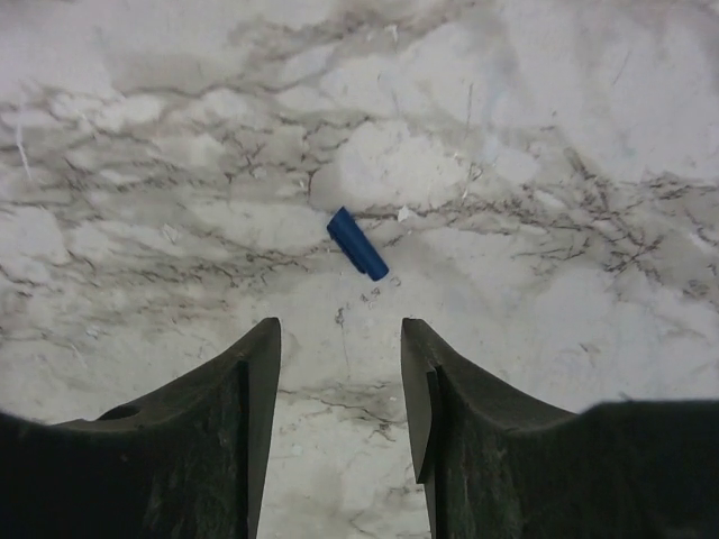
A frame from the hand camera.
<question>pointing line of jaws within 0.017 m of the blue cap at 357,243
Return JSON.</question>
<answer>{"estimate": false}</answer>
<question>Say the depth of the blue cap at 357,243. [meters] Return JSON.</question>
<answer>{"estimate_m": 0.227}</answer>
